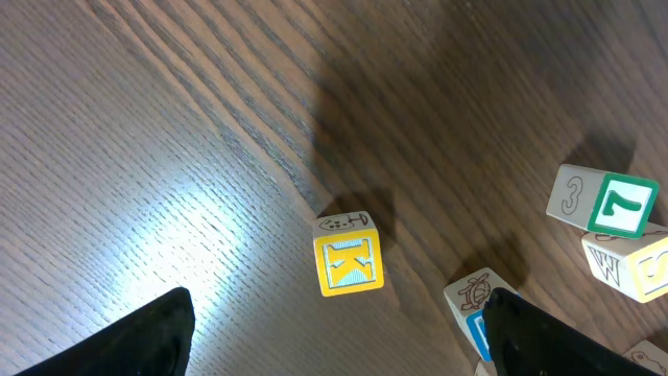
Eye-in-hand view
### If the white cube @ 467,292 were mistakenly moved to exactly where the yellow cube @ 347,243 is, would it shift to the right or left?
Left

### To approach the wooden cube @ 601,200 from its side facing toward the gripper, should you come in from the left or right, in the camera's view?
Left

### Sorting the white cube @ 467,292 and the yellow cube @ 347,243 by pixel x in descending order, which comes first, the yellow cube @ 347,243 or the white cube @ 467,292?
The white cube

